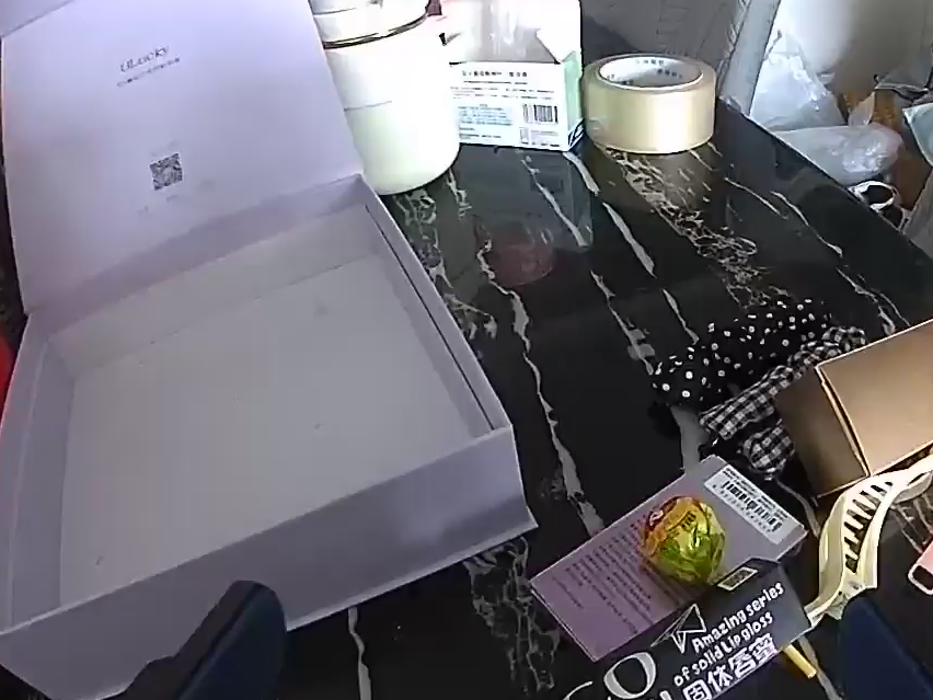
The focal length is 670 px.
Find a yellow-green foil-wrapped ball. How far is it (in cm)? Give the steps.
Pixel: (682, 539)
Edges: (683, 496), (683, 583)
Span in pixels = 583 - 496 = 87 px
Real span ≈ 2.8 cm
Distance from the camera = focal length * real span / span in pixels = 670 * 2.8 / 87 = 21.6 cm
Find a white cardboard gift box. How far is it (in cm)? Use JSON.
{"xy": [251, 390], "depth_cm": 31.9}
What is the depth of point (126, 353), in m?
0.348
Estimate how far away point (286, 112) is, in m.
0.347
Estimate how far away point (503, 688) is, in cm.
21.3
